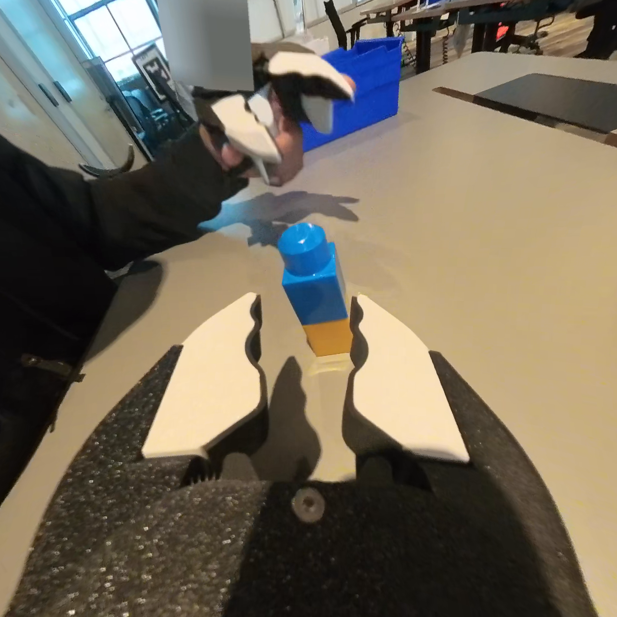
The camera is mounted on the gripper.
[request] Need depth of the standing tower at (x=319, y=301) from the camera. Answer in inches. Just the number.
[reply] 6.2
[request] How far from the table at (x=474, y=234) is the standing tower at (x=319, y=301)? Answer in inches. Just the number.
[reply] 7.0
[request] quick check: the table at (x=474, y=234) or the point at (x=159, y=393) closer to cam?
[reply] point at (x=159, y=393)
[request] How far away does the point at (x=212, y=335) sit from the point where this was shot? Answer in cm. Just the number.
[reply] 9.4
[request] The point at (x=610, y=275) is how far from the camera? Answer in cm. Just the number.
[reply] 18.4
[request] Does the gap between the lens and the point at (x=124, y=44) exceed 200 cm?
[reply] yes
